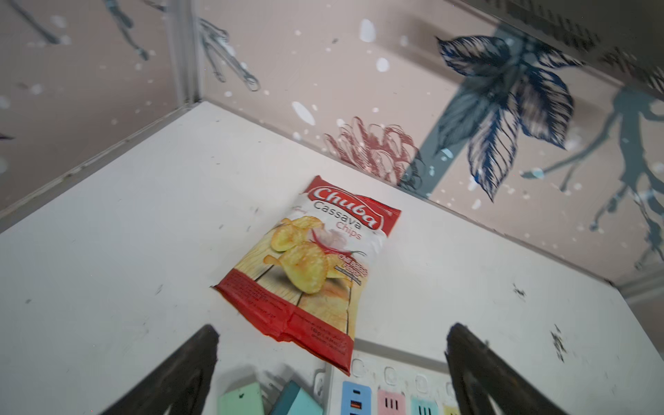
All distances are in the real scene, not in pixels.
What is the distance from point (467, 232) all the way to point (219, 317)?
0.527 m

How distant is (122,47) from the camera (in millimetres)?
395

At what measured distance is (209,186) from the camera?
40.0cm

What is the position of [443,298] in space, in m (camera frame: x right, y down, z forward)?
(0.197, 0.157, 0.407)

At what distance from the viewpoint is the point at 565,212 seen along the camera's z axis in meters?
0.549

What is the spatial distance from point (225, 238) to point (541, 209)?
2.289 ft

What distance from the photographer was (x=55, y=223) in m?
0.294

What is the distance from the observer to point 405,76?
1.510 feet

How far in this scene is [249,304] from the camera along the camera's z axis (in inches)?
11.05

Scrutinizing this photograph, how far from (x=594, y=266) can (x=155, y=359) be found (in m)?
0.957

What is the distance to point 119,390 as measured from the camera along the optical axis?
0.223m

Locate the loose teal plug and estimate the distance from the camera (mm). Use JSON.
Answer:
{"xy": [298, 398], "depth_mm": 241}

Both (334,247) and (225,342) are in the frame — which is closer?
(225,342)

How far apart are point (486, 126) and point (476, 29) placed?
0.171m

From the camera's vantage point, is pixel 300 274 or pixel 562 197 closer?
pixel 300 274

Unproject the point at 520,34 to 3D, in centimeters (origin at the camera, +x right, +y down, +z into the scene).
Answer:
(31.5, -26.0, 38.5)

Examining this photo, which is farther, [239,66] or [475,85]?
[239,66]

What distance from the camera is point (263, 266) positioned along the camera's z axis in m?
0.312

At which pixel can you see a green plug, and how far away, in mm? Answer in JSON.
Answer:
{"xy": [241, 400], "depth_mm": 228}
